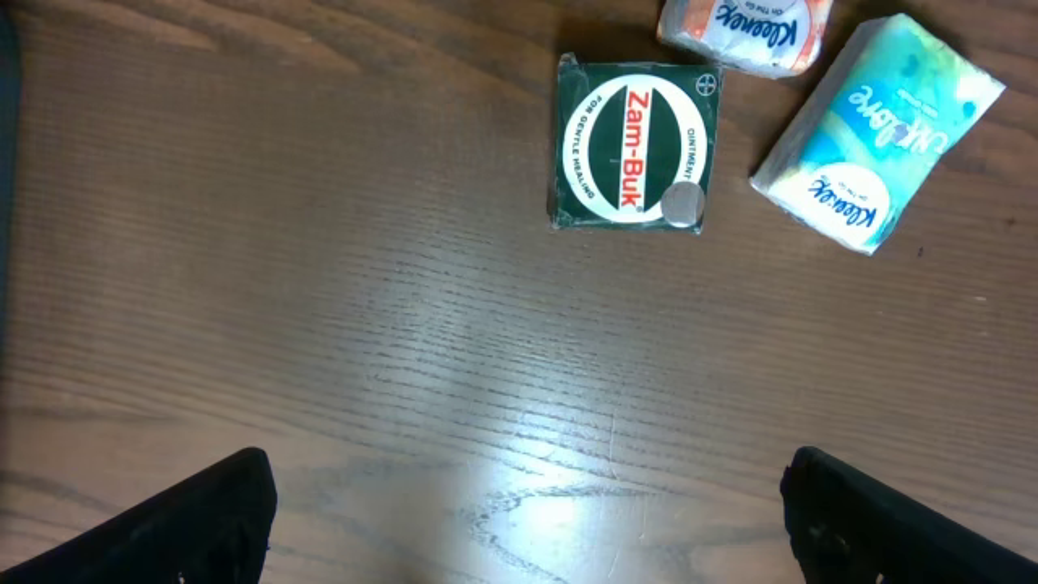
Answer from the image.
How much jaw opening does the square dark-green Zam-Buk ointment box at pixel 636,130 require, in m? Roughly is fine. 0.06
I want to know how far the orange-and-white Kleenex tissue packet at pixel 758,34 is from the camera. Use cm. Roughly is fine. 19
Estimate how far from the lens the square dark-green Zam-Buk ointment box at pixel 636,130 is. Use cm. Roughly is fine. 20
